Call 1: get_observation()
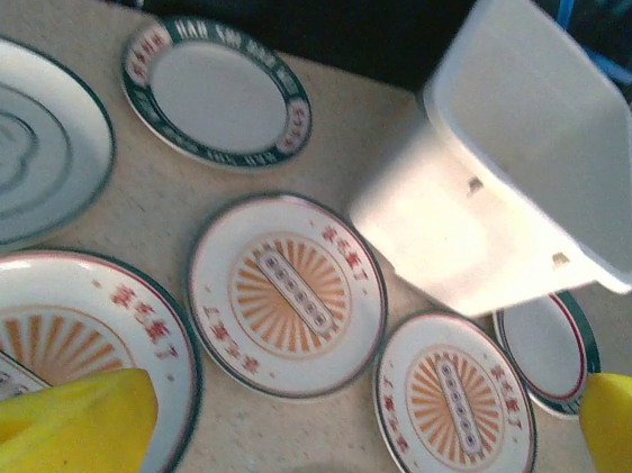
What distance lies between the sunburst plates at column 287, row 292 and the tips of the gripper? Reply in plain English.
Straight-line range from the fingertips to the sunburst plates at column 287, row 292: 0.283 m.
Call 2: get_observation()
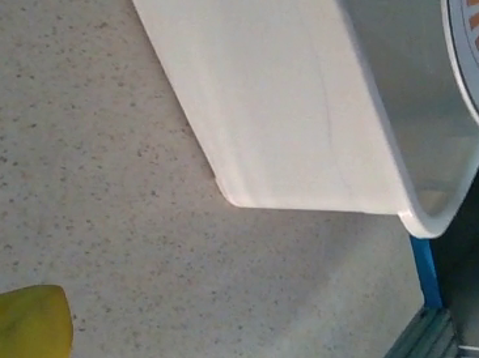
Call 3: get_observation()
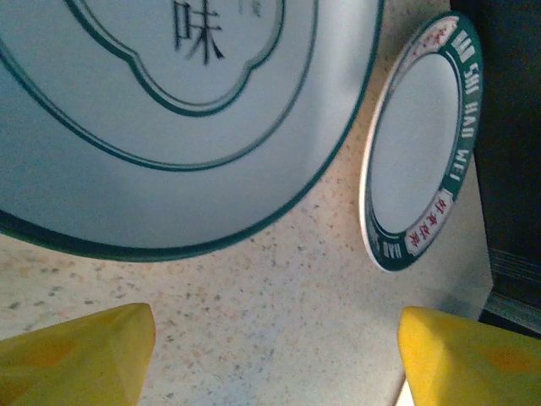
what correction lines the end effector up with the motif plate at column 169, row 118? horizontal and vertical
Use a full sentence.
Before approaching the motif plate at column 169, row 118, the arm must first move 0.035 m to the left and 0.048 m up.
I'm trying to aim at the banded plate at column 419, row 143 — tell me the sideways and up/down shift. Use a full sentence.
To line the gripper up with the banded plate at column 419, row 143, it should move 0.108 m to the right and 0.001 m up.
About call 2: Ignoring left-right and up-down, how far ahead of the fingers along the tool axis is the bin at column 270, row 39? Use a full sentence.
For the fingertips to be even with the bin at column 270, row 39, the arm must advance 0.238 m.
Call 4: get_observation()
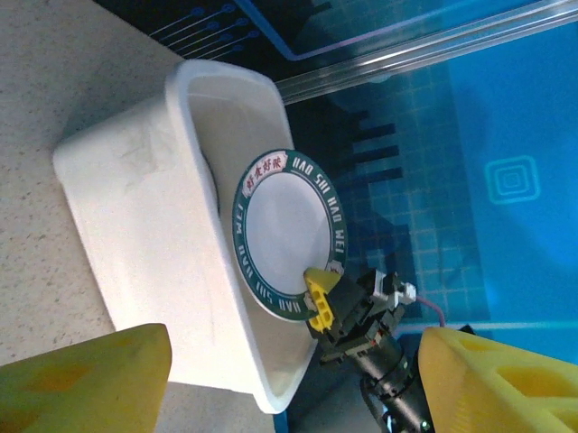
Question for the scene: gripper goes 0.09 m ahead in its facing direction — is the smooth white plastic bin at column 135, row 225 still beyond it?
yep
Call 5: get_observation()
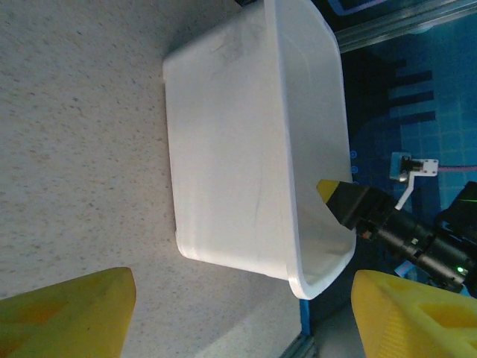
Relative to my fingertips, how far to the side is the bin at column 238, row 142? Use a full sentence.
Centering the tool tip on the bin at column 238, row 142 calls for a sideways translation of 0.005 m to the left.
